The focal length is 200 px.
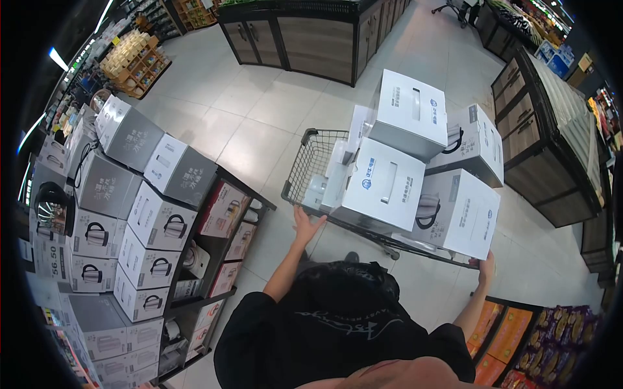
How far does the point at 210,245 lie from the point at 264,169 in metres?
0.905

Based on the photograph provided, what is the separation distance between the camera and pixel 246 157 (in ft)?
5.858

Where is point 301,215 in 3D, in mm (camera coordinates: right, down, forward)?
(-74, 66, 667)

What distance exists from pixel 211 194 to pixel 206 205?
0.178 ft

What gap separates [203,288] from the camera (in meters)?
0.987

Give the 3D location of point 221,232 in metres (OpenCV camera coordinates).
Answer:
(-0.537, 0.191, 0.951)

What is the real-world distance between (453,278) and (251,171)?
200.1cm

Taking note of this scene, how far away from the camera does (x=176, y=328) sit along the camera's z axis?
88.3 centimetres

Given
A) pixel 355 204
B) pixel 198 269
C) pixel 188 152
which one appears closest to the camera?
pixel 355 204

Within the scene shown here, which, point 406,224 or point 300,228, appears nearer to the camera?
point 406,224

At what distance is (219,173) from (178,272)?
0.509 meters

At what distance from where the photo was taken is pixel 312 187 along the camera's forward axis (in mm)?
876

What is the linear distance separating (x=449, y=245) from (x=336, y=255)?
43.54 inches

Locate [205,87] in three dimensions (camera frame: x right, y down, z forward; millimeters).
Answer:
(-1673, -1541, 2171)

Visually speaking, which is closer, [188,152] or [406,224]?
[406,224]

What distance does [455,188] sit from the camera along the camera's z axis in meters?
0.381

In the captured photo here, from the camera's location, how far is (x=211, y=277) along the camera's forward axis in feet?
3.343

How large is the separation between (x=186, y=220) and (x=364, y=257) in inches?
49.06

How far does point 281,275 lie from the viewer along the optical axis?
500 mm

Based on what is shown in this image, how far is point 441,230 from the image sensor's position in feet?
1.283

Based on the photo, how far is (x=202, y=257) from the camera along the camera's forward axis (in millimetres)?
1004

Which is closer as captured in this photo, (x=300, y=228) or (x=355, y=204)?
(x=355, y=204)

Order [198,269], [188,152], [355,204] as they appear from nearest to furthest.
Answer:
[355,204], [188,152], [198,269]
